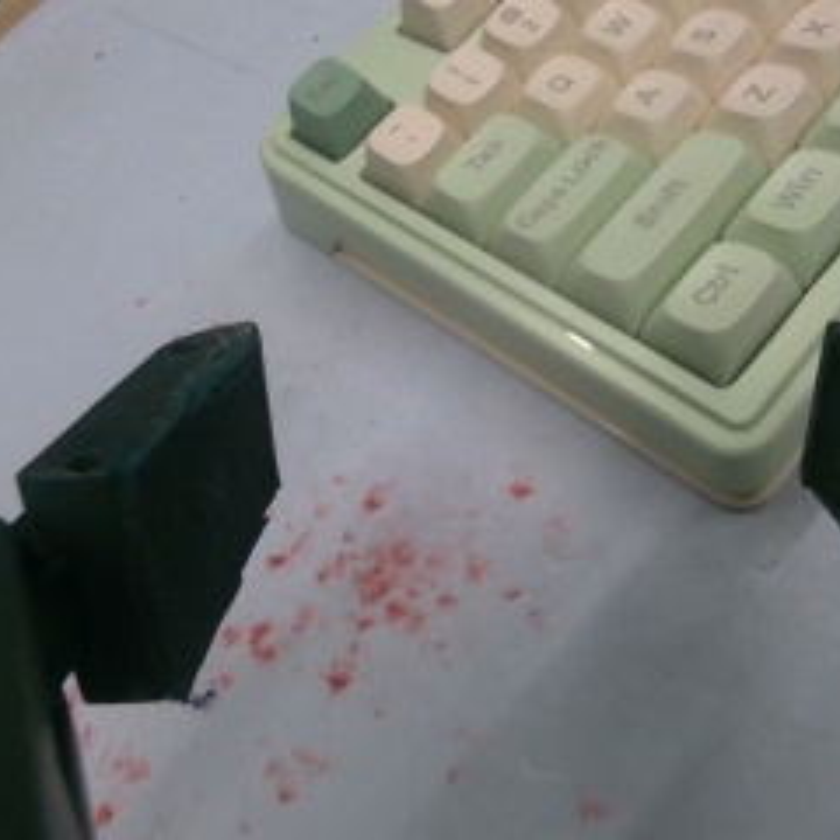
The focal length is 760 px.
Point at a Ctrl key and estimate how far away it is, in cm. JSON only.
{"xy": [729, 302], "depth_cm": 12.3}
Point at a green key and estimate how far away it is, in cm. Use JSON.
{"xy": [337, 106], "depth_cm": 16.7}
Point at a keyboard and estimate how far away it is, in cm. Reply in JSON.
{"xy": [642, 183], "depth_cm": 14.5}
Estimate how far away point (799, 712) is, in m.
0.12
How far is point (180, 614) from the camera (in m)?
0.08
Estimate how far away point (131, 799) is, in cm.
14.5
